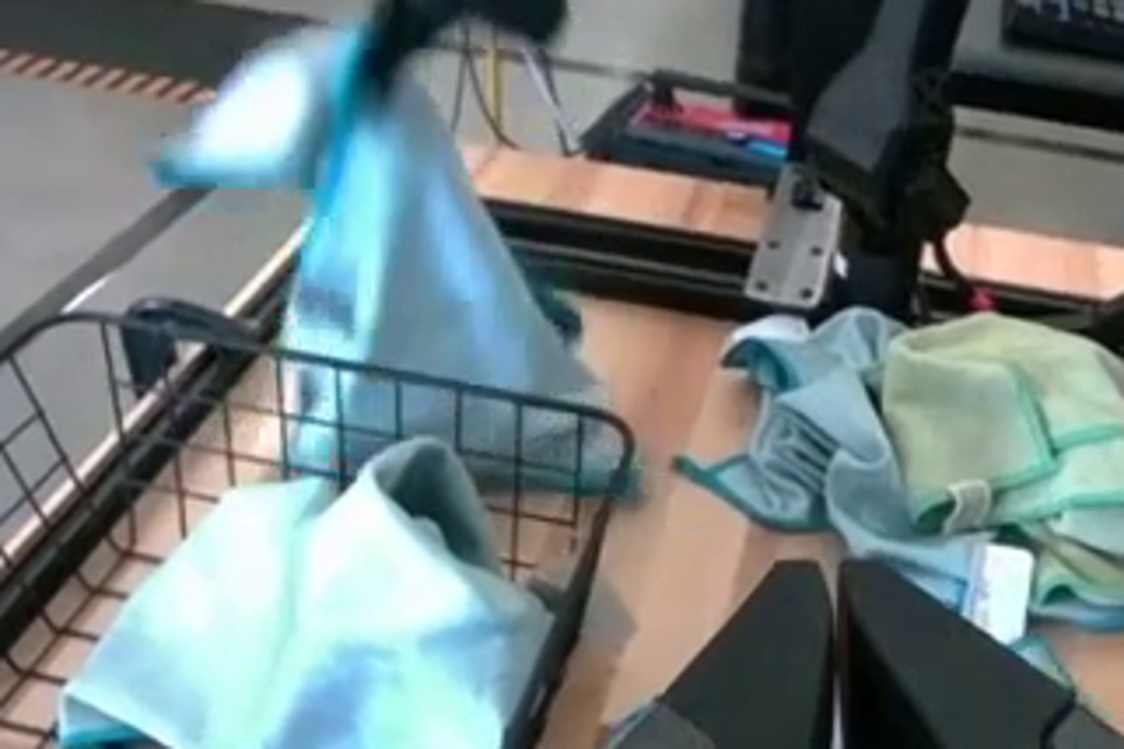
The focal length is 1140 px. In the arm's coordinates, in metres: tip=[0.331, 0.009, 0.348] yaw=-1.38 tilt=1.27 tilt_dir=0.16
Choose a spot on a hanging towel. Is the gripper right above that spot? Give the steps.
Hanging towel: pixel (404, 225)
Where the gripper would land: below the image
Gap right in the image ≈ -0.145 m
Gap up in the image ≈ 0.388 m
Image right, in the arm's axes = (cos(yaw), sin(yaw)) = (cos(-1.38), sin(-1.38)) = (0.190, -0.982)
Image up, in the arm's axes = (-sin(yaw), cos(yaw)) = (0.982, 0.190)
Move = gap right × image right + gap up × image up = -0.145 × (0.190, -0.982) + 0.388 × (0.982, 0.190) = (0.353, 0.216) m
New position = tip + move = (0.331, 0.009) + (0.353, 0.216) = (0.684, 0.225) m
Length of the move = √(0.353² + 0.216²) = 0.414 m
Lined up (within 0.02 m)? 0.414 ≥ 0.02, so no
